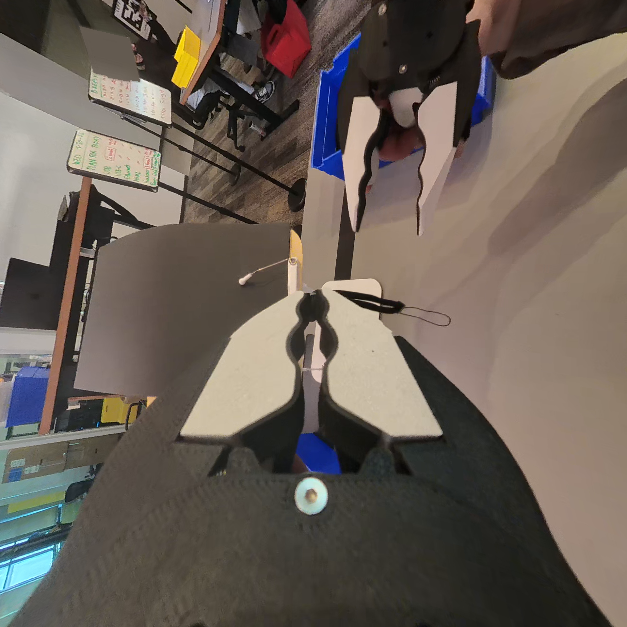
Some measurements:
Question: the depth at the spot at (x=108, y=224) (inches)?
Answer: Roughly 51.6in.

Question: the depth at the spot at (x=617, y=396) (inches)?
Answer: Roughly 10.6in.

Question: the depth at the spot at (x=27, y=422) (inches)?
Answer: Roughly 44.5in.

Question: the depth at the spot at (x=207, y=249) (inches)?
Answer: Roughly 17.5in.

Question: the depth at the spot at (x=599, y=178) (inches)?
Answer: Roughly 11.8in.

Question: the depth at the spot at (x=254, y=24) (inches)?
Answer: Roughly 102.7in.

